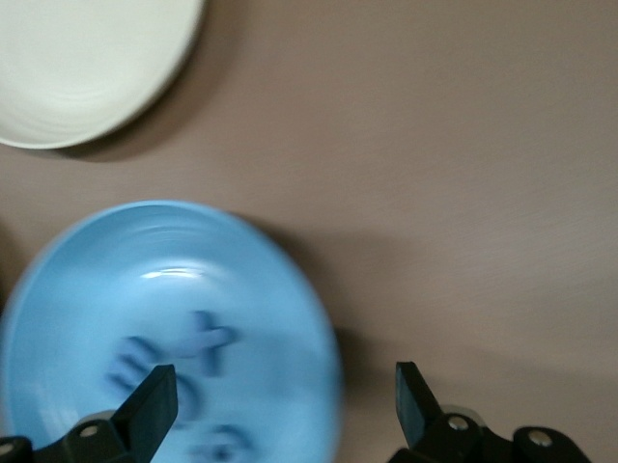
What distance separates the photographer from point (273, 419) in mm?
205

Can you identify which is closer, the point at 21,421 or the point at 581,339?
the point at 581,339

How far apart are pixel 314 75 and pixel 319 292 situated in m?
0.124

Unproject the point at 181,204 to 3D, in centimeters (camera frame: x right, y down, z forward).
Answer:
(-7.0, -1.6, 20.0)

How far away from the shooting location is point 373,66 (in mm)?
208

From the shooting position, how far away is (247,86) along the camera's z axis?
0.222 metres

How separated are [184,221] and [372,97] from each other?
4.92 inches

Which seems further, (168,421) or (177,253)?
(177,253)

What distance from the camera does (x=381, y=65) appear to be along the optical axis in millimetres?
207

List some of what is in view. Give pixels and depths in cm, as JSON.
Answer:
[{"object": "blue plate", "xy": [87, 289], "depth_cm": 22.2}]

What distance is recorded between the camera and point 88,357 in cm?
22.6

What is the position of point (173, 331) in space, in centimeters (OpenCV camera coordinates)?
(-8.1, 5.8, 21.8)

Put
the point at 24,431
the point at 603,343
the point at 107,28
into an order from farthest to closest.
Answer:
1. the point at 107,28
2. the point at 24,431
3. the point at 603,343

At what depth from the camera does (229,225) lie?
20.3 cm

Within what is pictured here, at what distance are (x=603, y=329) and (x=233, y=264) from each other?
191 mm

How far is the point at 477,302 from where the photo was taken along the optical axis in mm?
193

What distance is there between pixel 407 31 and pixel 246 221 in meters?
0.139

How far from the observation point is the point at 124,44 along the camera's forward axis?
0.240 metres
